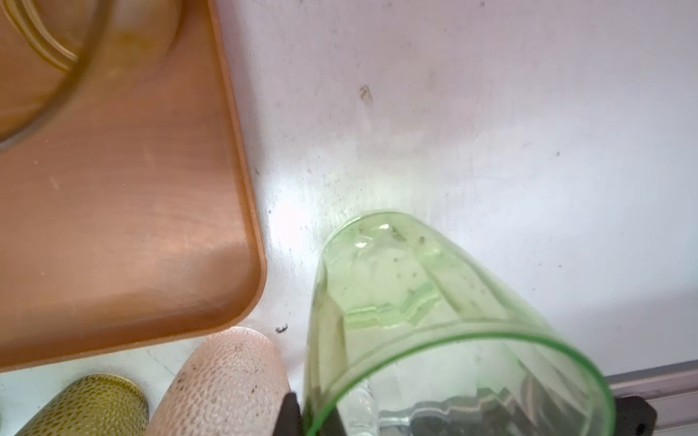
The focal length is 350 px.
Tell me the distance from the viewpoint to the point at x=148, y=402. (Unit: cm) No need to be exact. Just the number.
19
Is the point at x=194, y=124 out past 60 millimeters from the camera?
Yes
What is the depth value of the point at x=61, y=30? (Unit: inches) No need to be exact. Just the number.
5
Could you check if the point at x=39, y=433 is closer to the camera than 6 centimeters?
No
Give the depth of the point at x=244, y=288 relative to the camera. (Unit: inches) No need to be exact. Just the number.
7
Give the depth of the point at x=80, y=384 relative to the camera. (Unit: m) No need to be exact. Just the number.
0.17
